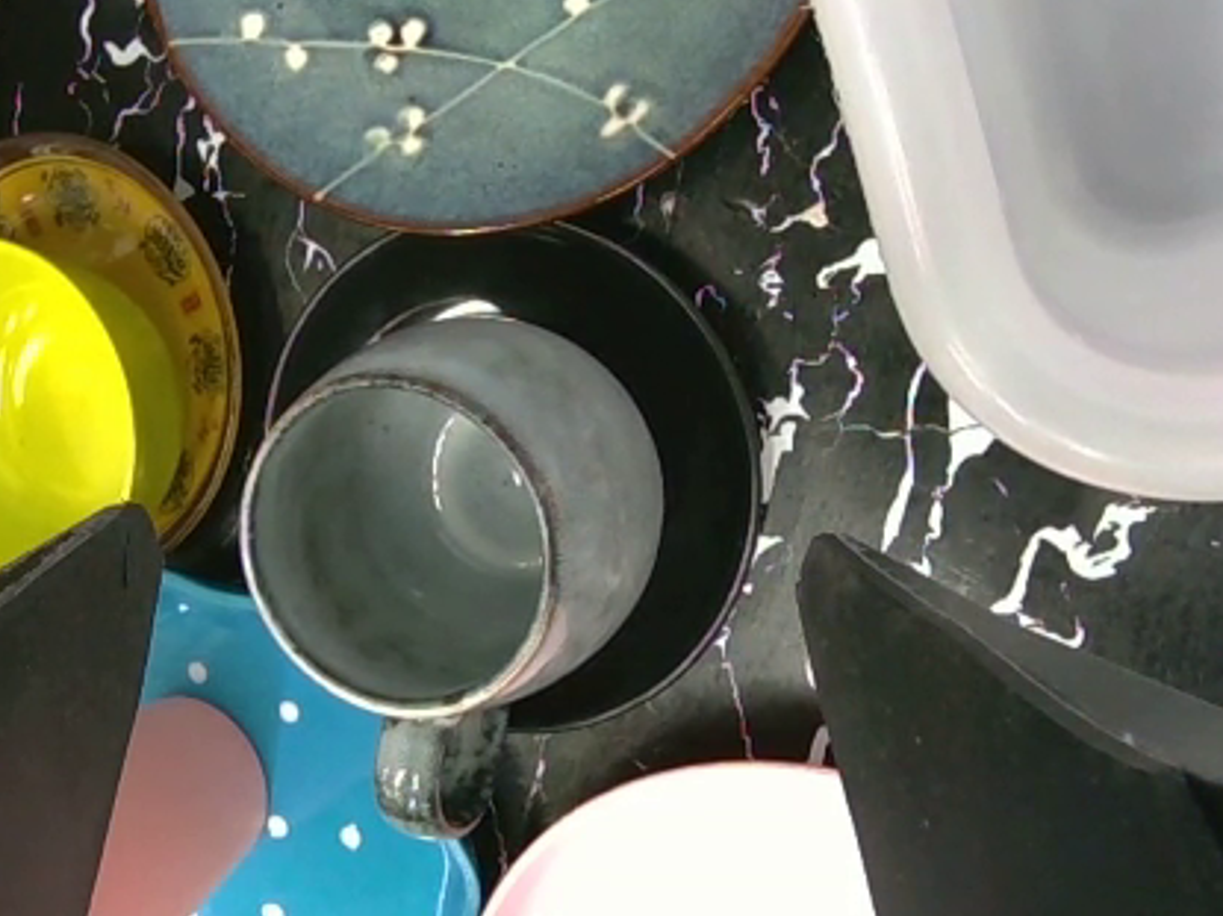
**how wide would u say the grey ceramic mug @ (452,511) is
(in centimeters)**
9.1 cm

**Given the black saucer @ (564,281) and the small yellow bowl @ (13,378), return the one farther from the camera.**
The small yellow bowl

